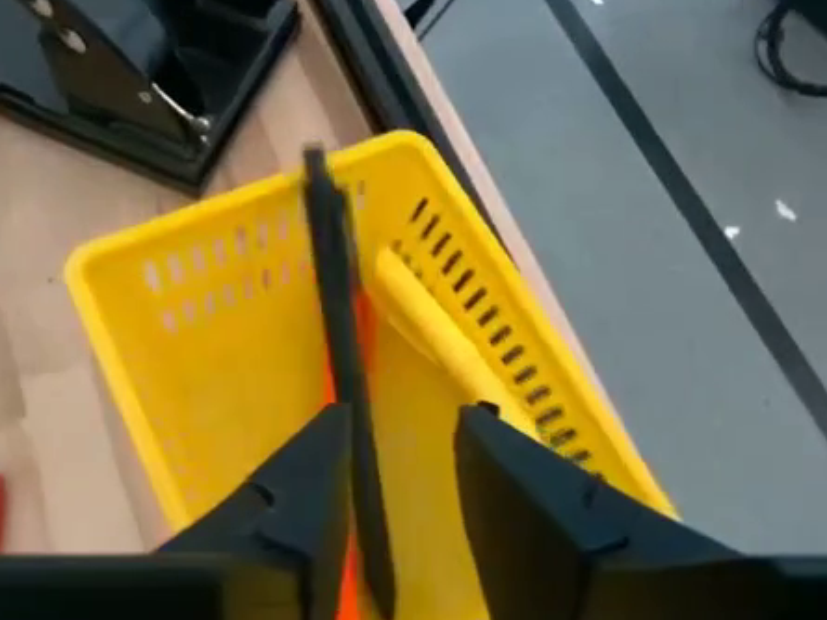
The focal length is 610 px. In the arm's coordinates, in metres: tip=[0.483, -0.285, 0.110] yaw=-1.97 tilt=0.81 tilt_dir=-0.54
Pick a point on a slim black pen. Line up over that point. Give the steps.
Slim black pen: at (341, 340)
Spot straight below the gripper: (341, 511)
Gap right in the picture ≈ -0.005 m
Gap up in the picture ≈ 0.046 m
Picture right, in the arm's axes = (cos(yaw), sin(yaw)) = (cos(-1.97), sin(-1.97)) = (-0.389, -0.921)
Picture up, in the arm's axes = (-sin(yaw), cos(yaw)) = (0.921, -0.389)
Move = gap right × picture right + gap up × picture up = -0.005 × (-0.389, -0.921) + 0.046 × (0.921, -0.389) = (0.044, -0.013) m
Goal = tip + move = (0.483, -0.285) + (0.044, -0.013) = (0.527, -0.298) m
Distance to move = √(0.044² + (-0.013)²) = 0.046 m
Lined up before moving (within 0.02 m)? 0.046 ≥ 0.02, so no
